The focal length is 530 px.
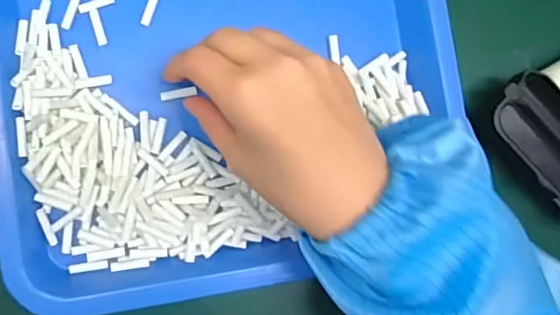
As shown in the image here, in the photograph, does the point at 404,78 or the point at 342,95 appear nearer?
the point at 342,95

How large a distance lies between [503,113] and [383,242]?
0.674 feet

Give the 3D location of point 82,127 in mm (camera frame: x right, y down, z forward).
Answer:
(-116, -17, 298)

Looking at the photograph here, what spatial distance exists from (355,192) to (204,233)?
112 millimetres

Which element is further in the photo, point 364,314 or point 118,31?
point 118,31

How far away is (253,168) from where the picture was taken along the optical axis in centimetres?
26.3

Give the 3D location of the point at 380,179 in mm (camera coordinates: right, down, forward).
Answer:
(44, 9, 256)

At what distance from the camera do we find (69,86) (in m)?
0.30

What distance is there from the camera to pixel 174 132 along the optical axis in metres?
0.32

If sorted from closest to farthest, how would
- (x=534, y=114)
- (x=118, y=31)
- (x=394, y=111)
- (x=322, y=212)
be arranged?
(x=322, y=212) < (x=118, y=31) < (x=394, y=111) < (x=534, y=114)

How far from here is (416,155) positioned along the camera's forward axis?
266 millimetres

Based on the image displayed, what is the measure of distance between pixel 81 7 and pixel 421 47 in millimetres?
217

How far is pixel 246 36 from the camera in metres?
0.27

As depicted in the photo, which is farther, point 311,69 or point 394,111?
point 394,111

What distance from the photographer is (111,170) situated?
30.4 centimetres

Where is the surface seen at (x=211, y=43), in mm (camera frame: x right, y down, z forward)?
(-36, -60, 271)

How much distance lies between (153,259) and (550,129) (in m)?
0.28

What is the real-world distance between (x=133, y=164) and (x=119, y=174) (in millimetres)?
11

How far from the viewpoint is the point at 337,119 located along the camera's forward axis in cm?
25.5

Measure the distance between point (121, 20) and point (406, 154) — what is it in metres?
0.18

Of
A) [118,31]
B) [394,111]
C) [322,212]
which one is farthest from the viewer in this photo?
[394,111]

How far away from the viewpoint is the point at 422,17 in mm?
349

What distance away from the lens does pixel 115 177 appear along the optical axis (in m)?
0.30
